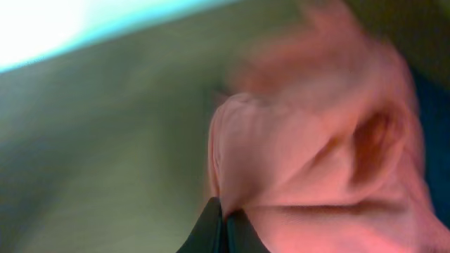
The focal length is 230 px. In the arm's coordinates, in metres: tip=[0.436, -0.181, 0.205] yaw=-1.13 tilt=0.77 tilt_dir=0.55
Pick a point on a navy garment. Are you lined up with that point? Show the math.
Navy garment: pixel (433, 95)
Where the gripper would land if it went straight down: (240, 207)
Gap right in the image ≈ 0.255 m
Gap up in the image ≈ 0.140 m
Image right, in the arm's axes = (cos(yaw), sin(yaw)) = (cos(-1.13), sin(-1.13)) = (0.427, -0.904)
Image up, in the arm's axes = (-sin(yaw), cos(yaw)) = (0.904, 0.427)
Move = gap right × image right + gap up × image up = 0.255 × (0.427, -0.904) + 0.140 × (0.904, 0.427) = (0.235, -0.171) m
Goal = tip + move = (0.436, -0.181) + (0.235, -0.171) = (0.671, -0.352) m
Distance to move = √(0.235² + (-0.171)²) = 0.291 m
Lined up (within 0.02 m)? 0.291 ≥ 0.02, so no
